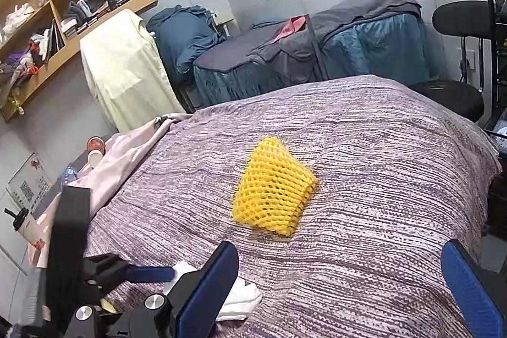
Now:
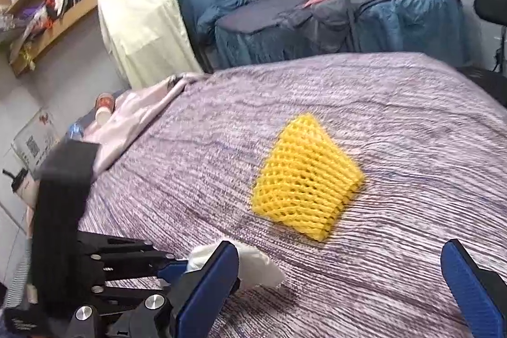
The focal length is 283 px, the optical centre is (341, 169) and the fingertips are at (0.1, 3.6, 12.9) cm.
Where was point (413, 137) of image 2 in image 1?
[356, 144]
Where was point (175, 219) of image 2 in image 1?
[171, 236]
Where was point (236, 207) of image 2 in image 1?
[222, 221]
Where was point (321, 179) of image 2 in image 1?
[284, 186]
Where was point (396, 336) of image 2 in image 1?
[342, 294]
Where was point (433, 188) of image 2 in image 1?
[370, 180]
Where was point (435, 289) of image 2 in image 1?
[371, 255]
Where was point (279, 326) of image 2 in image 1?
[258, 305]
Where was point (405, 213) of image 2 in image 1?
[348, 202]
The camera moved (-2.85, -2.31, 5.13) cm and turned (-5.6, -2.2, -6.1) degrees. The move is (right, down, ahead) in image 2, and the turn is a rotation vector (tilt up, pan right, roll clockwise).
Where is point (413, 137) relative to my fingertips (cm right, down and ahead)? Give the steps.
Same point in image 1: (356, 144)
Lens distortion: small
Corrected for the turn = (356, 144) rotated by (5.6, 2.2, 6.1) degrees = (371, 118)
Disparity in x = 371 - 413 = -42 px
Pixels from centre = 371 - 341 = 30 px
Depth = (focal length * move right - pixels from centre * move ahead) / disparity = (283 * (-2.85) - 30 * 5.13) / (-42) = (-806.55 - 153.9) / (-42) = -960.45 / (-42) = 22.9 cm
Right of the camera: about 6.0 cm
Down from the camera: about -2.7 cm
From the fingertips = (right, down, depth) - fingertips = (6.0, -2.7, 22.9) - (0.1, 3.6, 12.9) = (5.9, -6.3, 10.0) cm
Between the fingers? no
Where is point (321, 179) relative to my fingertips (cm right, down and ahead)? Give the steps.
Same point in image 1: (284, 186)
Lens distortion: small
Corrected for the turn = (284, 186) rotated by (5.6, 2.2, 6.1) degrees = (295, 153)
Disparity in x = 295 - 321 = -26 px
Pixels from centre = 295 - 341 = -46 px
Depth = (focal length * move right - pixels from centre * move ahead) / disparity = (283 * (-2.85) - (-46) * 5.13) / (-26) = (-806.55 - (-235.98)) / (-26) = -570.57 / (-26) = 21.9 cm
Right of the camera = (x - centre x) * depth / focal length = (321 - 341) * 21.9 / 283 = -1.5 cm
Down from the camera = (y - centre y) * depth / focal length = (179 - 169) * 21.9 / 283 = 0.8 cm
From the fingertips = (right, down, depth) - fingertips = (-1.5, 0.8, 21.9) - (0.1, 3.6, 12.9) = (-1.6, -2.8, 9.0) cm
Between the fingers? no
